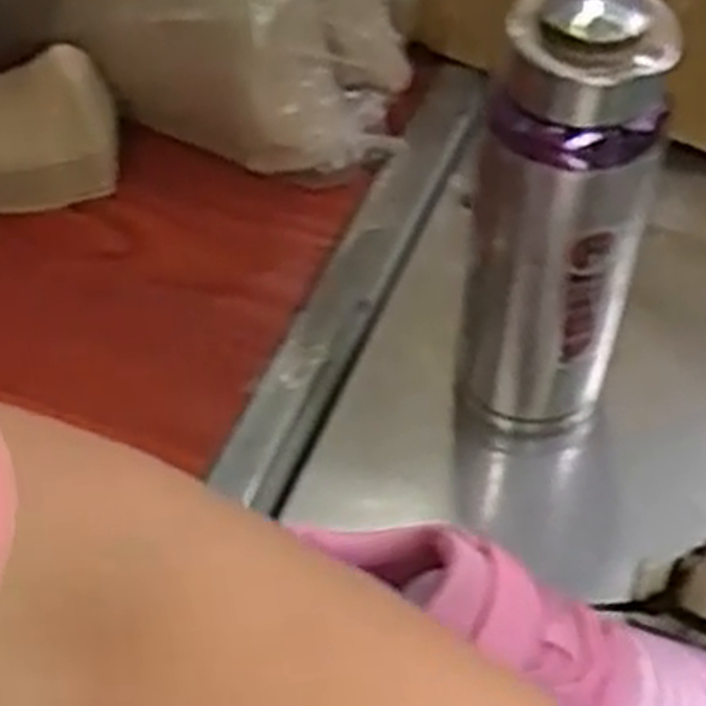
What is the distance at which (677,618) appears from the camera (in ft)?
1.853

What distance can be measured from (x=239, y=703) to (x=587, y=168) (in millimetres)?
302

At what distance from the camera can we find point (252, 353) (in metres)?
0.659

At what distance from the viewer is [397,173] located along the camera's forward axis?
0.755m

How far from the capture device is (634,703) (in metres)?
0.491

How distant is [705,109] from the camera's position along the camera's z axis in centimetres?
74.7

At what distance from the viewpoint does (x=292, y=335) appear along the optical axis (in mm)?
667

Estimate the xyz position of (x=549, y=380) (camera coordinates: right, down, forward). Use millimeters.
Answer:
(98, 14, 624)

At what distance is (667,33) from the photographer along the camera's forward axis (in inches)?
19.56

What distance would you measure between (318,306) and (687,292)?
0.676ft

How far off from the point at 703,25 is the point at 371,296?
24.3 centimetres

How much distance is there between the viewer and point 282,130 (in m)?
0.718

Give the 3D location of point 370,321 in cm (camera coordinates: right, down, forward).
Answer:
(0.9, -1.8, 70.0)

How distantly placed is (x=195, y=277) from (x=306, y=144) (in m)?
0.104

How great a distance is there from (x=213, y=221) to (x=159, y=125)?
0.079 meters

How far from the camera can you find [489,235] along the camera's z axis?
22.48 inches

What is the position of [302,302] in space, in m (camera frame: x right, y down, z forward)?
(-0.029, -0.028, 0.681)

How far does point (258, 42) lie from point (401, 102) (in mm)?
133
